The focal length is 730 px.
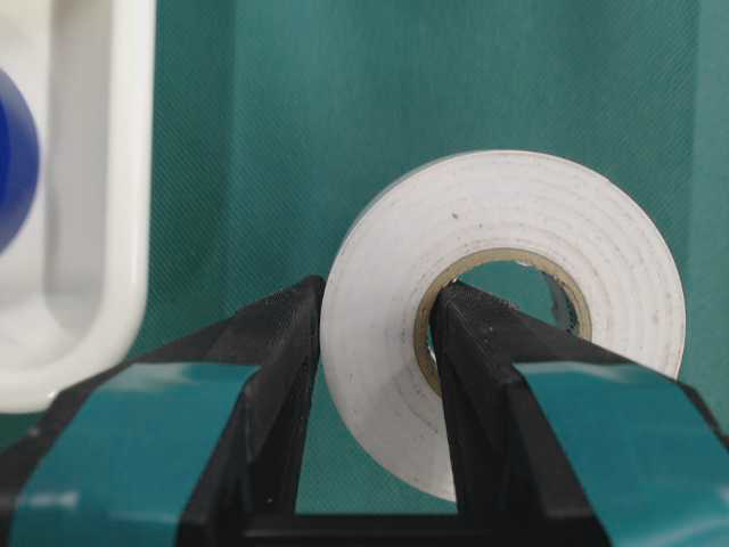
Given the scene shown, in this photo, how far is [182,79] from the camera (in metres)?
0.215

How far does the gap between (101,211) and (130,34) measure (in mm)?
43

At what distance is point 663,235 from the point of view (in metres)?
0.217

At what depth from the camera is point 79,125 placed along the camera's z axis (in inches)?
8.40

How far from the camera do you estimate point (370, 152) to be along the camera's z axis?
0.216 meters

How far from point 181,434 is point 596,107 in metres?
0.176

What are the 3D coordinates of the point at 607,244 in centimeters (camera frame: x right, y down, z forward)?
(4.7, -0.4, 13.2)

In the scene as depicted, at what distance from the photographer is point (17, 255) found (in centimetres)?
21.3

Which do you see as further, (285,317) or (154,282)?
(154,282)

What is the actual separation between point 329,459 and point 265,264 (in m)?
0.061

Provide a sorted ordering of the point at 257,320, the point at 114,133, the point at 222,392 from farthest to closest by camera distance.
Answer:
the point at 114,133 > the point at 257,320 > the point at 222,392

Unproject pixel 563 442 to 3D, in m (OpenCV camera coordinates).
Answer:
(0.023, 0.019, 0.077)

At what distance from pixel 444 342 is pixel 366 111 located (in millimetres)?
103

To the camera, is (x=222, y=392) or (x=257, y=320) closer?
(x=222, y=392)

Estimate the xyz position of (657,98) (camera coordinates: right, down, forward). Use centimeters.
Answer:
(9.1, -5.1, 21.6)

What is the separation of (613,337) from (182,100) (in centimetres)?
14.1

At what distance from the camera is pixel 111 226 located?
17.4cm

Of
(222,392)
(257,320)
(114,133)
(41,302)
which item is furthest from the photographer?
(41,302)

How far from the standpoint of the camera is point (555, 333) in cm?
10.9

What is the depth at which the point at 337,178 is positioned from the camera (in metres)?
0.215

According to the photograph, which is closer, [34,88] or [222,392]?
[222,392]

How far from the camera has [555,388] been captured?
0.281ft

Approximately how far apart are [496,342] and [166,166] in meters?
0.140
